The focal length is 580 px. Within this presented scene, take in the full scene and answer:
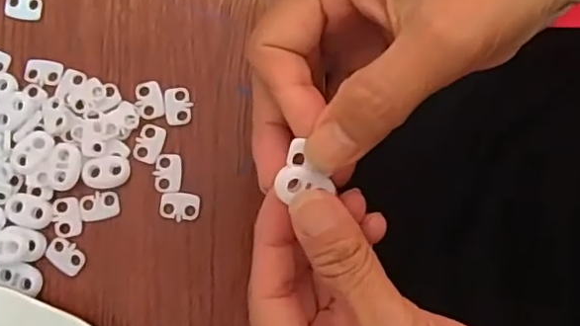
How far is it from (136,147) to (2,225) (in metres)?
0.071

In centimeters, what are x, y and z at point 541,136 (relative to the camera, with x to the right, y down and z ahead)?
(17.2, -1.8, 41.0)

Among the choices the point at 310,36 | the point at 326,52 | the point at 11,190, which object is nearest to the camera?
the point at 310,36

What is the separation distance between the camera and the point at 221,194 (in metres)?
0.281

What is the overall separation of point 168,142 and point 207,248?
55 mm

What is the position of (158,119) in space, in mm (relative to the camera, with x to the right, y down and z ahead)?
(-65, -22, 285)

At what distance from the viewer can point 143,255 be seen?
0.277 metres

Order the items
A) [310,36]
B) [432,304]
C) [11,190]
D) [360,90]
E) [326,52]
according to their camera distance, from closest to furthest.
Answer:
[360,90]
[310,36]
[326,52]
[11,190]
[432,304]

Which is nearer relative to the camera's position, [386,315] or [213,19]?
[386,315]

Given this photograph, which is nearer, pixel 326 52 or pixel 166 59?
pixel 326 52

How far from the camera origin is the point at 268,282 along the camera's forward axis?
0.702ft

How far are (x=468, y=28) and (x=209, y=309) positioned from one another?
0.555ft

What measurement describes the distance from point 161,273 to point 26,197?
0.244 feet

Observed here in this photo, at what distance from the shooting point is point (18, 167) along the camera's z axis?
10.66 inches

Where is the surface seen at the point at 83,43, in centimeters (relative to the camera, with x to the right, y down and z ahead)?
(-10.5, -6.1, 29.0)

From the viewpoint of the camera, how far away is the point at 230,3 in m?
0.296

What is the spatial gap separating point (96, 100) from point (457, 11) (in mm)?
177

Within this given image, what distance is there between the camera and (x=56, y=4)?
293 mm

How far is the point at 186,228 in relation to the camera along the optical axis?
27.8 cm

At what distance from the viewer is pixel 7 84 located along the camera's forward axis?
0.280 metres

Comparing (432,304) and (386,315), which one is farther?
(432,304)

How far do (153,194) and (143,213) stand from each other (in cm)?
1.1

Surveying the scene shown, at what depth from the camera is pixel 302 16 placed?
0.687ft
